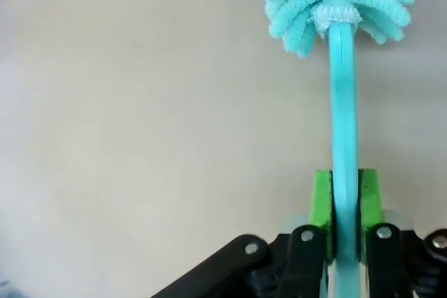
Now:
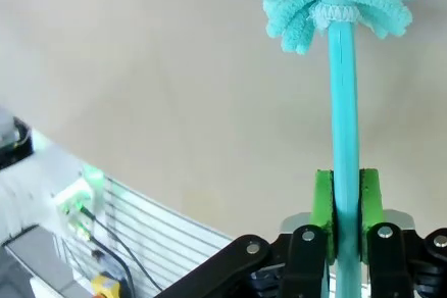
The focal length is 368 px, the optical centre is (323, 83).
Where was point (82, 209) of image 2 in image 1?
out of view
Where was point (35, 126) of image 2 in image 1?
out of view
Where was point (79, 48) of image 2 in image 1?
hidden
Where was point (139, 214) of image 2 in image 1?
out of view
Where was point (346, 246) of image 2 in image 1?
moved
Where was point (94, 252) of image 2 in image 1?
out of view
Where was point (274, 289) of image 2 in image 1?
on the gripper
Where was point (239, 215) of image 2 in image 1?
out of view
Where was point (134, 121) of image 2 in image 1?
out of view
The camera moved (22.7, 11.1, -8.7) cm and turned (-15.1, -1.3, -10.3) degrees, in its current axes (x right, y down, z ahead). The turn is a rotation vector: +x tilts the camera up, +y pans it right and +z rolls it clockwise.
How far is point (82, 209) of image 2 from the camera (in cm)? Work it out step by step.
Same point in image 1: out of view, so can't triangulate
Depth by eye ≈ 56.0 cm
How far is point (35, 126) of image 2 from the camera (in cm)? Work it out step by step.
Same point in image 1: out of view, so can't triangulate
Depth by eye ≈ 41.4 cm
